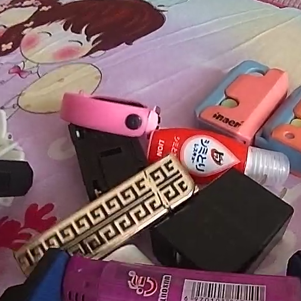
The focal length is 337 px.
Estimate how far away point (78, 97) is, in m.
0.17
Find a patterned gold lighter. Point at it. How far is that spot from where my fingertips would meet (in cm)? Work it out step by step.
Where the fingertips would meet: pixel (178, 254), depth ≈ 12.9 cm
Patterned gold lighter: pixel (110, 213), depth ≈ 13.0 cm
Ahead = object depth - fingertip depth = 13.0 - 12.9 = 0.1 cm
Right of the fingertips ≈ -2.7 cm
Down from the fingertips ≈ -1.6 cm
Distance = √(ahead² + right² + down²) = √(0.1² + (-2.7)² + (-1.6)²) = 3.1 cm
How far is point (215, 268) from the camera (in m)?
0.12
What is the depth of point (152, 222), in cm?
13.3
